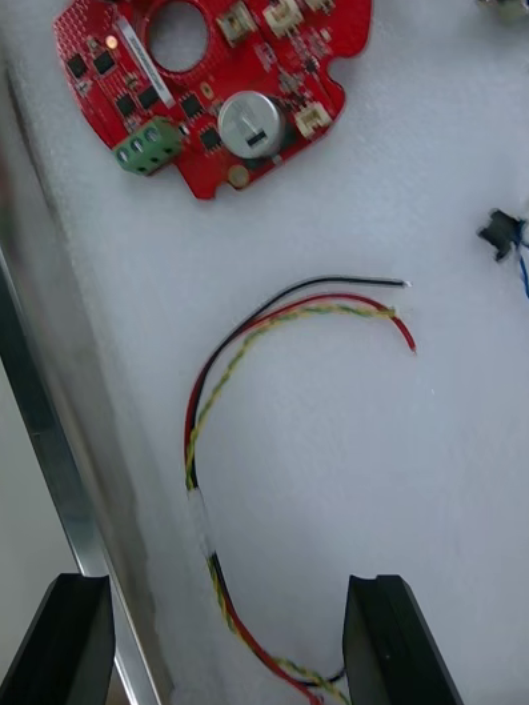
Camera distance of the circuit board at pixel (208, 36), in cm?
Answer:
13.9cm.
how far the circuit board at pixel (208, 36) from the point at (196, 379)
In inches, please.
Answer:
3.9in.
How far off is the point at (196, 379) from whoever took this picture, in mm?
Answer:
171mm.
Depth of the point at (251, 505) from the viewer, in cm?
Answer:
17.9cm.
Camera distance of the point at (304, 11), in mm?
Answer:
132mm.
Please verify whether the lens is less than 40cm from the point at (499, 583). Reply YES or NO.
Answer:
YES.
